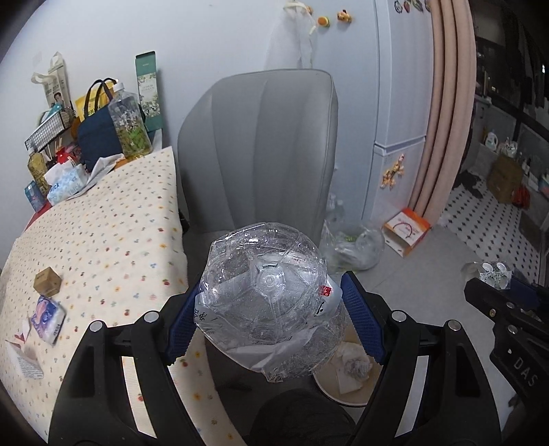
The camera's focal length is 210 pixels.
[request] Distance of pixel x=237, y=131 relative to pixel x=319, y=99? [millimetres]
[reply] 251 millimetres
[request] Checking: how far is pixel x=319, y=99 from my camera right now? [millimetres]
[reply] 317 millimetres
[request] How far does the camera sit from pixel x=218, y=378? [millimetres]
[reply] 340 millimetres
